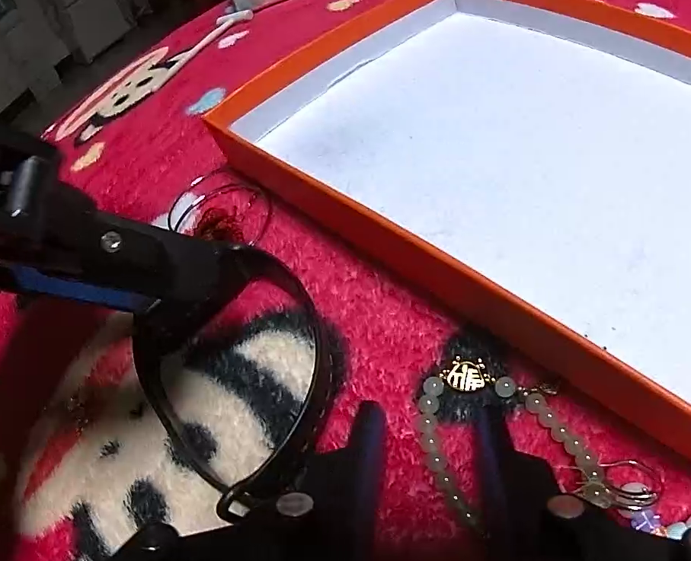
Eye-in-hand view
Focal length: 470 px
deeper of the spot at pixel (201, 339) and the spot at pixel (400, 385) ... The spot at pixel (201, 339).
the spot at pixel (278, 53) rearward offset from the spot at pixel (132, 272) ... 8.0 inches.
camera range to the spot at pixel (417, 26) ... 10.2 inches.
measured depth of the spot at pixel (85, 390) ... 6.7 inches.
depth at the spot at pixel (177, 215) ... 8.6 inches.
